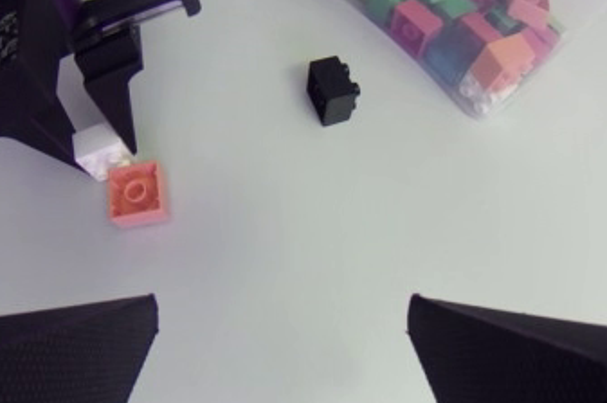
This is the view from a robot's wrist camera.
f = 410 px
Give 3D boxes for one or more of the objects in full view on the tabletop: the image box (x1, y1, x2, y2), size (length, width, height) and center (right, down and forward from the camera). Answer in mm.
- pink toy brick: [108, 162, 169, 228]; [36, 34, 24]; [-95, -2, 229] mm
- black toy brick: [308, 56, 360, 126]; [34, 25, 32]; [18, -67, 254] mm

